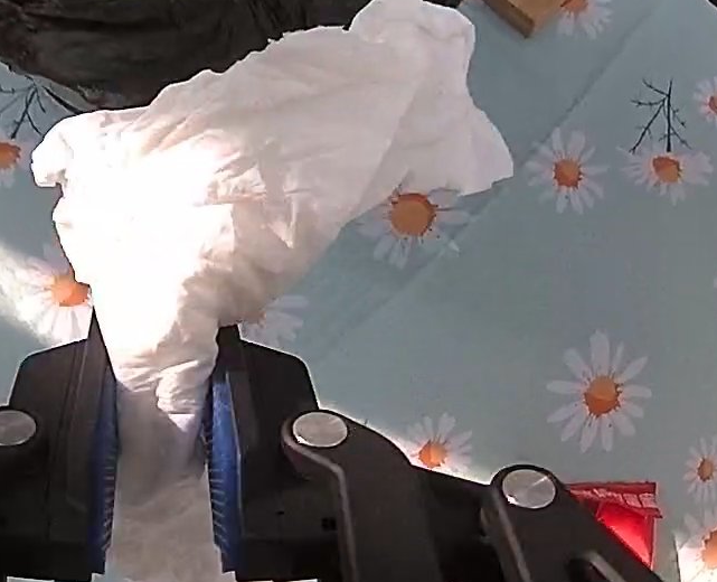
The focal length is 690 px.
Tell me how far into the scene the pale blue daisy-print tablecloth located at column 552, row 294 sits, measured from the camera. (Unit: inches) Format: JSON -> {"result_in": 15.3}
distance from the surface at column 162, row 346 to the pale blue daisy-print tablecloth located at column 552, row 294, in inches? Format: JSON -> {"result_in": 12.7}
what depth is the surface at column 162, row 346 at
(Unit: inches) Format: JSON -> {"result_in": 3.9}
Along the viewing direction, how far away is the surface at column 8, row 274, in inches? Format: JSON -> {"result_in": 14.0}
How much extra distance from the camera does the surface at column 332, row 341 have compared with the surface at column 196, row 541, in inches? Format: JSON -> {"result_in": 9.6}
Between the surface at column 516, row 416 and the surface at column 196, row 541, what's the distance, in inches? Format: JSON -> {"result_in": 10.7}
